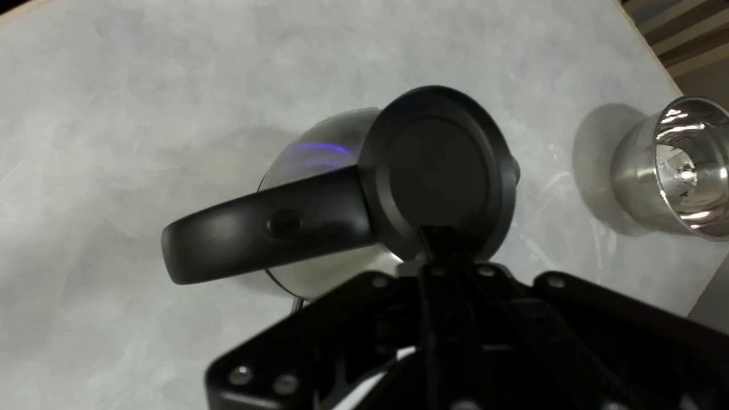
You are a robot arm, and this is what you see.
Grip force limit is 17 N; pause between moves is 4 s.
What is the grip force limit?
17 N
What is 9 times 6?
Nine times six is 54.
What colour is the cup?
The cup is silver.
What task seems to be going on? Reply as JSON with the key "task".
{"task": "handling a kettle"}
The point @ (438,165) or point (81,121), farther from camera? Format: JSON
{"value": "point (81,121)"}
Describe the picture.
A black gripper reaches over a kettle on a pale, marbled tabletop, with a shiny metal cup off to the right.
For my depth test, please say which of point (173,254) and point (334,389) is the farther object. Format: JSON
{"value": "point (173,254)"}
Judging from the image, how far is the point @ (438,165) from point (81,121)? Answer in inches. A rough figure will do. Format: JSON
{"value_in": 14}
